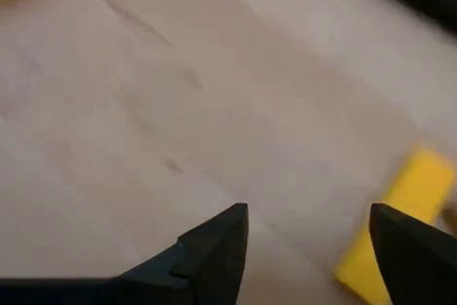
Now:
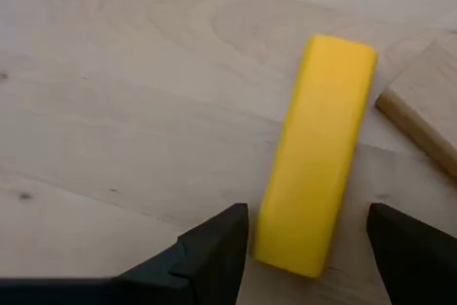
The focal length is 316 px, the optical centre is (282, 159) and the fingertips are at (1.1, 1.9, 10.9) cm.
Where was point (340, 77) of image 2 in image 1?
[433, 184]
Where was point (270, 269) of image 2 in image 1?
[340, 292]
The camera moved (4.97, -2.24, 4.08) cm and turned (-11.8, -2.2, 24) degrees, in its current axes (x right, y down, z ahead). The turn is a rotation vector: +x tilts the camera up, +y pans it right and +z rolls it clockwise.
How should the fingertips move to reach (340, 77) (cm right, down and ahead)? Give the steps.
In image 1: (433, 184)
Lens distortion: small
Corrected for the turn = (433, 184) rotated by (11.8, 2.2, -24) degrees = (435, 51)
Parallax in x = 435 - 340 = 95 px
Pixels from centre = 435 - 282 = 153 px
Depth = (focal length * move right - pixels from centre * move ahead) / parallax = (316 * 4.97 - 153 * 4.08) / 95 = (1570.52 - 624.24) / 95 = 946.28 / 95 = 10.0 cm
Right of the camera = (x - centre x) * depth / focal length = (340 - 282) * 10.0 / 316 = 1.8 cm
Down from the camera = (y - centre y) * depth / focal length = (77 - 159) * 10.0 / 316 = -2.6 cm
Offset = (right, down, depth) - fingertips = (1.8, -2.6, 10.0) - (1.1, 1.9, 10.9) = (0.7, -4.5, -0.9) cm
Would the fingertips close on that exact spot? no
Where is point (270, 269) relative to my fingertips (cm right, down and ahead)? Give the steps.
In image 1: (340, 292)
Lens distortion: small
Corrected for the turn = (340, 292) rotated by (11.8, 2.2, -24) degrees = (383, 188)
Parallax in x = 383 - 270 = 113 px
Pixels from centre = 383 - 282 = 101 px
Depth = (focal length * move right - pixels from centre * move ahead) / parallax = (316 * 4.97 - 101 * 4.08) / 113 = (1570.52 - 412.08) / 113 = 1158.44 / 113 = 10.3 cm
Right of the camera = (x - centre x) * depth / focal length = (270 - 282) * 10.3 / 316 = -0.4 cm
Down from the camera = (y - centre y) * depth / focal length = (269 - 159) * 10.3 / 316 = 3.6 cm
Offset = (right, down, depth) - fingertips = (-0.4, 3.6, 10.3) - (1.1, 1.9, 10.9) = (-1.5, 1.7, -0.6) cm
Would the fingertips close on that exact spot? maybe
